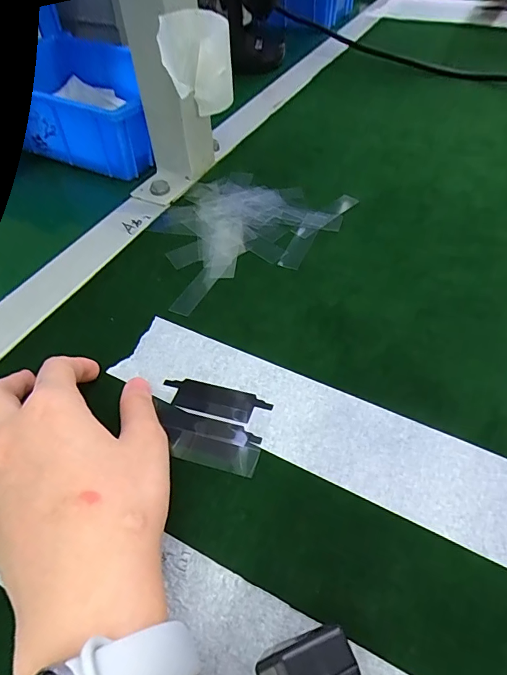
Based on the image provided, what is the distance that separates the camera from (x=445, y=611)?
16.9 cm

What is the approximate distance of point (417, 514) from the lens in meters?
0.19

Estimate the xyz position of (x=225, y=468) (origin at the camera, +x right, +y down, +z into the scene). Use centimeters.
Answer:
(-1.4, 6.6, 21.4)

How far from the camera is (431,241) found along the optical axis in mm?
328

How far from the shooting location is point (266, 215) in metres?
0.36

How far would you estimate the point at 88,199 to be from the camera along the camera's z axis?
46.1 cm

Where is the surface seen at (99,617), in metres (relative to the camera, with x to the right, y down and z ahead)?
(-0.044, 0.080, 0.121)

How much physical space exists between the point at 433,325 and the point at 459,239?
0.329ft

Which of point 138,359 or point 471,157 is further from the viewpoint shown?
point 471,157

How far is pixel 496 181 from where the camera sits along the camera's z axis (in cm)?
39.3

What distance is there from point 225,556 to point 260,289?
0.17m

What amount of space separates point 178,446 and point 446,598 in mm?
137

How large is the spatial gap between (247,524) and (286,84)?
0.60 metres

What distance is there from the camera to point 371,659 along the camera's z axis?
0.16 m

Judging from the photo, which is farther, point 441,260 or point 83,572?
point 441,260

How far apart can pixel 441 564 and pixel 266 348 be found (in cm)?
14.1

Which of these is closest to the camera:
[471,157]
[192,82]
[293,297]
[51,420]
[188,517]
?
[51,420]

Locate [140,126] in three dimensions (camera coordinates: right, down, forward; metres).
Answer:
(-0.101, -0.188, 0.393)

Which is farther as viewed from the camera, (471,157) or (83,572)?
(471,157)

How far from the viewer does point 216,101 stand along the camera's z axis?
1.185ft

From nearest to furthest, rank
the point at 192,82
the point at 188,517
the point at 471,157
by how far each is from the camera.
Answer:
the point at 188,517, the point at 192,82, the point at 471,157

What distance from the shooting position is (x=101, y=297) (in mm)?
306

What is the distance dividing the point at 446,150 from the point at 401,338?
273mm
